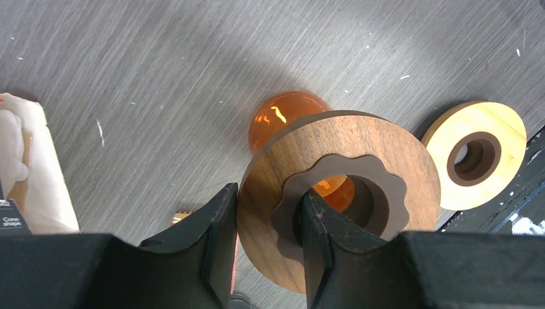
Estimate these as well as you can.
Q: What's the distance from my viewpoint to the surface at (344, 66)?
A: 26.5 centimetres
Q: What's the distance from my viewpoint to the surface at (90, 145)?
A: 25.6 centimetres
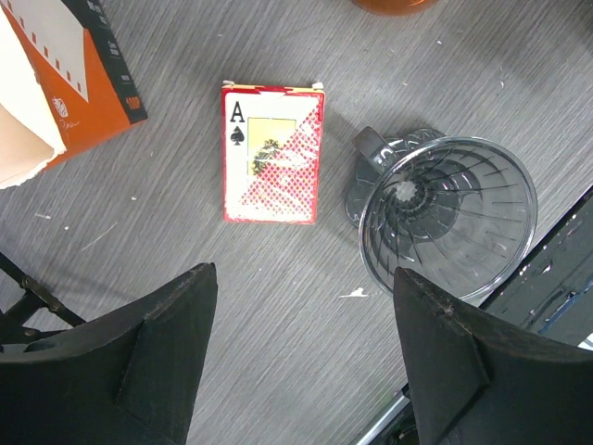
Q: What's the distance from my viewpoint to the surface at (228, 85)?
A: 25.3 centimetres
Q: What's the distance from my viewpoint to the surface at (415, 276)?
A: 12.4 centimetres
